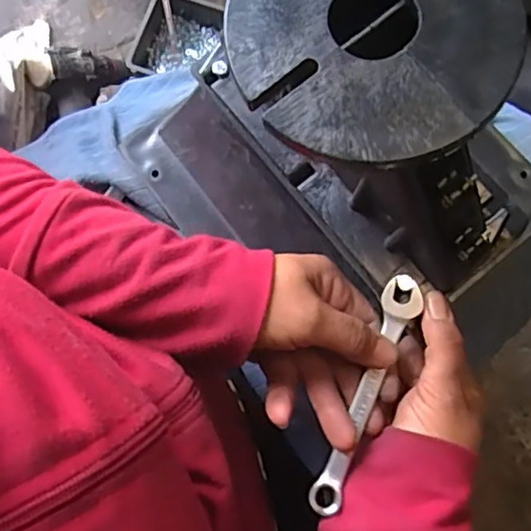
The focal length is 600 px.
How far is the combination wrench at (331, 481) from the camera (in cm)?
34.1
